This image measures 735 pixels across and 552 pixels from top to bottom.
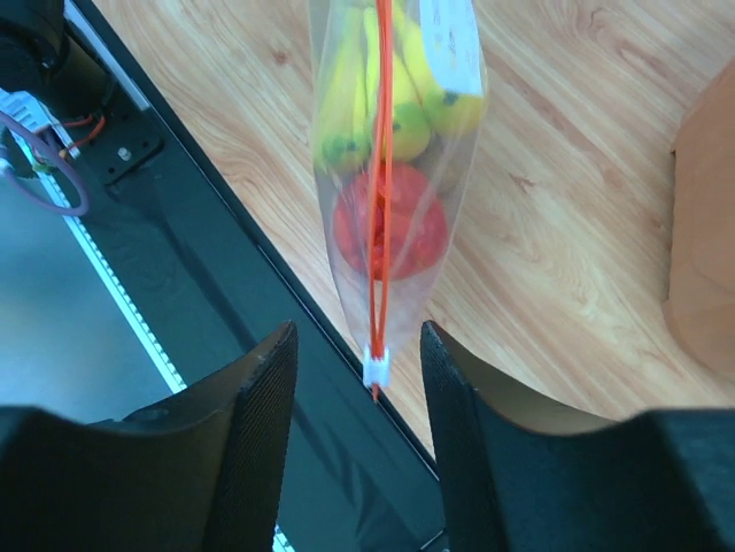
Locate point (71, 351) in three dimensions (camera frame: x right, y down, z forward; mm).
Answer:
(-256, 68, 387)

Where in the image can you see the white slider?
(376,366)

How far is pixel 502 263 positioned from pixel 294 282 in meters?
0.175

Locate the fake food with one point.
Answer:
(345,116)

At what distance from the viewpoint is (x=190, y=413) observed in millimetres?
75

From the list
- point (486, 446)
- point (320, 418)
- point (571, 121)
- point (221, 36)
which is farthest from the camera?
point (221, 36)

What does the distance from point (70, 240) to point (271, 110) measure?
22.4cm

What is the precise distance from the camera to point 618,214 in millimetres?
364

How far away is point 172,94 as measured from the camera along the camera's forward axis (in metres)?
0.440

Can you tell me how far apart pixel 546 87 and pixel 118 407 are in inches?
18.30

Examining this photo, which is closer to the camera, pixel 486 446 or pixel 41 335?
pixel 486 446

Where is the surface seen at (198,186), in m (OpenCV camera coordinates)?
(-0.153, -0.081, 0.412)

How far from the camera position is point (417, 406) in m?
0.349

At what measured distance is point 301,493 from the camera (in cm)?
34.0

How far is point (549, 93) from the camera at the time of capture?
0.395 metres

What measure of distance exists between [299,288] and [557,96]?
0.936 feet

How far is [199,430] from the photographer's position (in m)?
0.063

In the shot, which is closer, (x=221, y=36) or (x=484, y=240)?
(x=484, y=240)

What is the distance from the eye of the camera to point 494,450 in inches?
2.73
